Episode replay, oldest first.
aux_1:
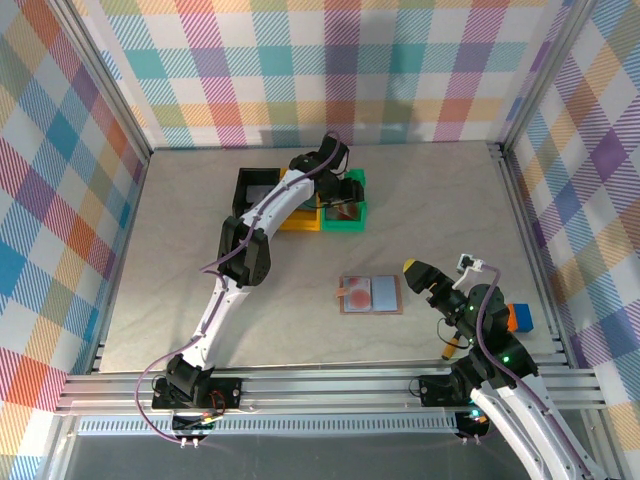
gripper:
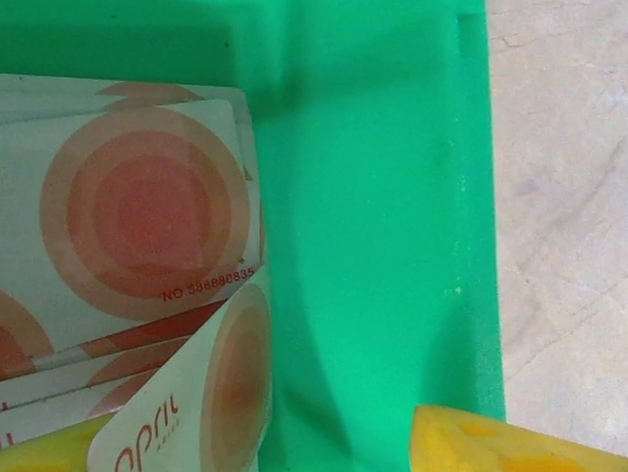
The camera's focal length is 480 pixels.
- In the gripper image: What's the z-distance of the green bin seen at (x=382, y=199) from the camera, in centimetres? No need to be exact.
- 10 cm
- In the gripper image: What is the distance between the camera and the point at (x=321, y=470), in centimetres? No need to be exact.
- 13 cm
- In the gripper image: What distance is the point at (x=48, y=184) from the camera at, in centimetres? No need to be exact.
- 11 cm
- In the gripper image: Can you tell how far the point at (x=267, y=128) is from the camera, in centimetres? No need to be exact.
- 13 cm
